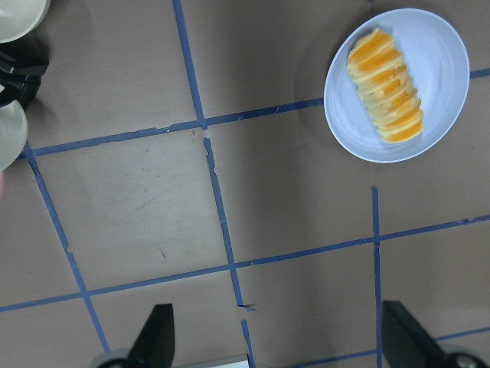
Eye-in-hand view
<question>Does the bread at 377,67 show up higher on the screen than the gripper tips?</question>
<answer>yes</answer>
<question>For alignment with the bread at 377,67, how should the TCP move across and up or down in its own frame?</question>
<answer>14.6 centimeters to the right; 17.1 centimeters up</answer>
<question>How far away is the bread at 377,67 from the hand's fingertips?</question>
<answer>37.6 centimeters</answer>
